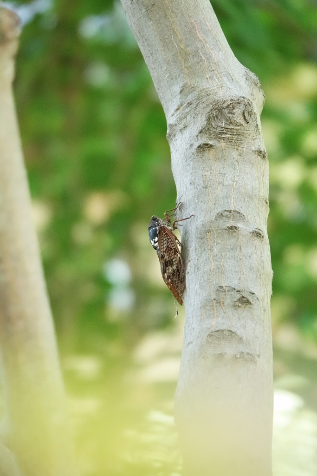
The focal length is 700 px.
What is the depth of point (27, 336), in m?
0.50
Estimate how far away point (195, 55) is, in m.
0.34
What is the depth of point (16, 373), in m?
0.51
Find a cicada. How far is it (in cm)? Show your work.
Pixel: (169, 252)
Endpoints: (164, 212), (181, 304)
Size in the image = √((181 − 164)² + (304 − 212)²) = 94 px
True size ≈ 5.6 cm
Distance = focal length × true size ÷ size in the image = 700 × 5.6 ÷ 94 = 41.7 cm
